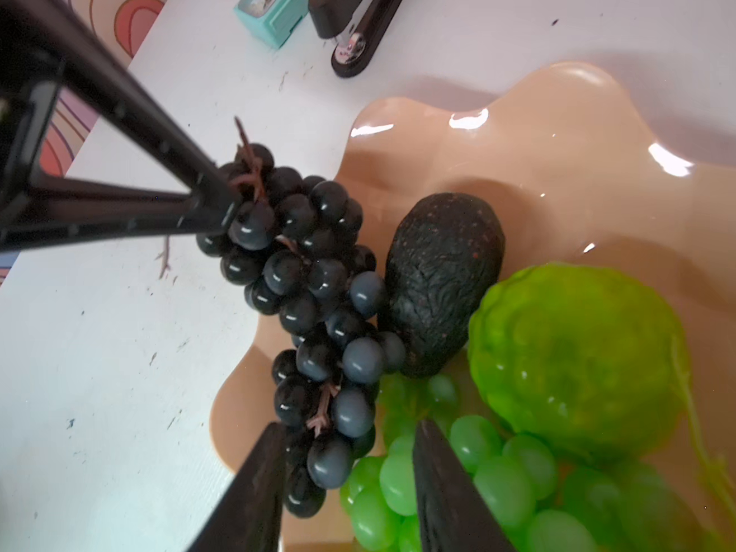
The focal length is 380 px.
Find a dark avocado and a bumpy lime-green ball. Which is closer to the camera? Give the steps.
Dark avocado: pixel (446, 251), depth ≈ 16.8 cm
Bumpy lime-green ball: pixel (573, 335), depth ≈ 12.3 cm
Compare the depths: 12.3 < 16.8
Closer to the camera: bumpy lime-green ball
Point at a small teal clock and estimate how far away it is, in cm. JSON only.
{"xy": [271, 9], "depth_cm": 35.4}
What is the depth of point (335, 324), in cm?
16.4
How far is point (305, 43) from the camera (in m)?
0.364
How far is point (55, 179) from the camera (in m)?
0.125
